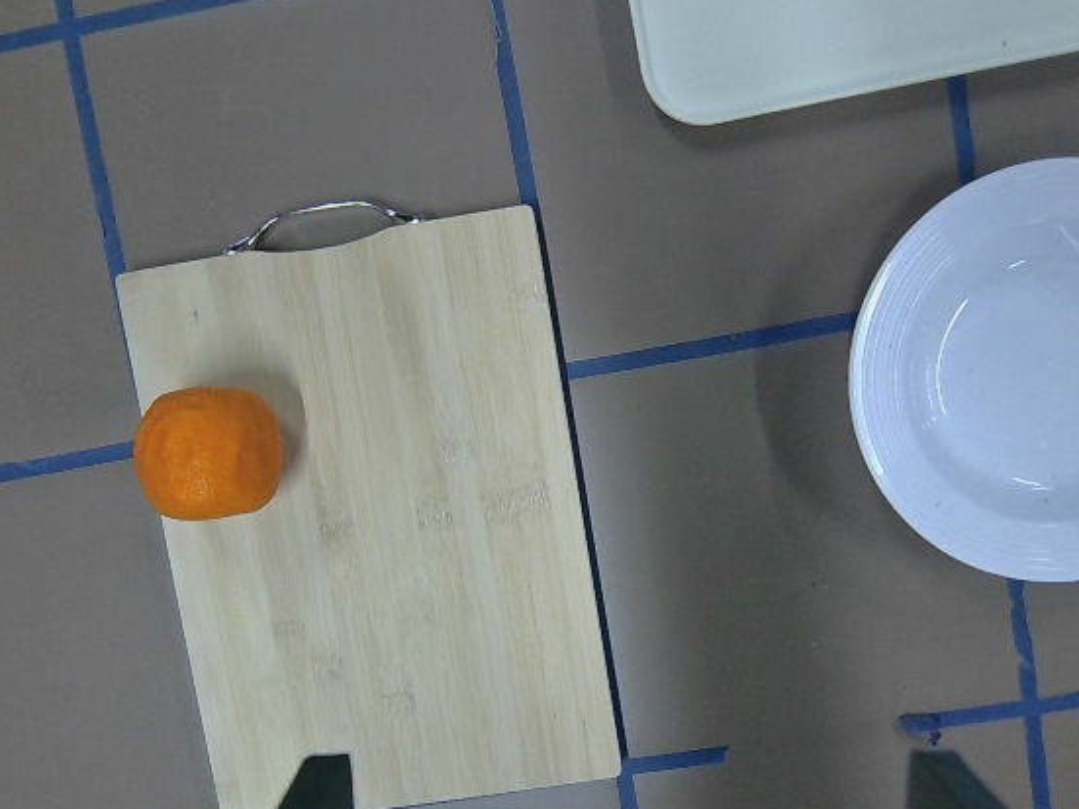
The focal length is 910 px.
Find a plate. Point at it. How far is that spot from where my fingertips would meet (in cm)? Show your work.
Where the fingertips would meet: pixel (622, 776), depth: about 16.0 cm
Plate: pixel (1013, 343), depth: about 50.1 cm
Ahead = object depth - fingertip depth = 50.1 - 16.0 = 34.1 cm
Right of the fingertips: about 24.3 cm
Down from the fingertips: about -11.6 cm
Straight-line distance = sqrt(ahead^2 + right^2 + down^2) = sqrt(34.1^2 + 24.3^2 + (-11.6)^2) = 43.4 cm
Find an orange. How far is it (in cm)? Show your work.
Pixel: (208, 457)
Opposite edges: (134, 454), (282, 454)
Apparent span = 282 - 134 = 148 px
Real span: about 7.2 cm
Depth = focal length * real span / apparent span = 910 * 7.2 / 148 = 44.3 cm
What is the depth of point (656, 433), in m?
0.521
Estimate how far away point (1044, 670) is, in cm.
52.6
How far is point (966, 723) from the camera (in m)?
0.531
